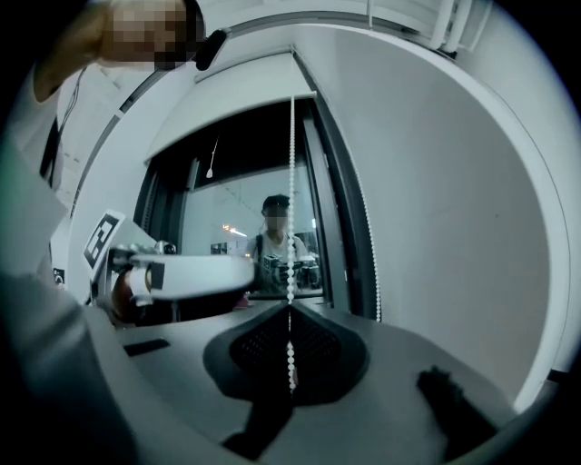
Prompt: How far is pixel (x=336, y=128) from me, looking through this camera? In centimeters, please.
Response: 29.0 cm.

Prompt: Need depth of pixel (x=337, y=147) from the camera. In centimeters, please.
Response: 27.5 cm.

Prompt: For this photo, is pixel (x=196, y=242) or pixel (x=365, y=325) closer to the camera?
Response: Pixel (x=365, y=325).

Prompt: From where this photo was taken, how far away is pixel (x=344, y=152)? In centimeters, please.
Response: 27.1 cm.

Prompt: camera to pixel (x=338, y=133) distance pls
In centimeters, please.
Response: 28.6 cm.

